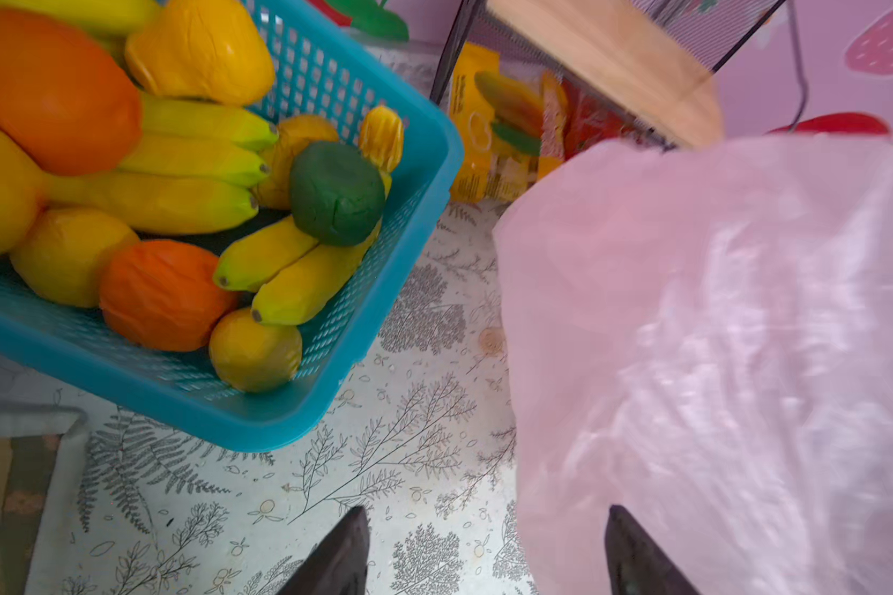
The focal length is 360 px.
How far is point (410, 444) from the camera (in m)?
0.309
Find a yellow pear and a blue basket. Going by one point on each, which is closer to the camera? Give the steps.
Yellow pear: at (202, 42), depth ~ 23.4 cm
Blue basket: at (312, 395), depth ~ 19.4 cm
Comparison: 19.4 < 23.4
Closer: blue basket
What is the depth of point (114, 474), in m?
0.224
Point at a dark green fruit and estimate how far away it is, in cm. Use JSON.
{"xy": [334, 193], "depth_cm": 24.5}
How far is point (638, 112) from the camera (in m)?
0.325
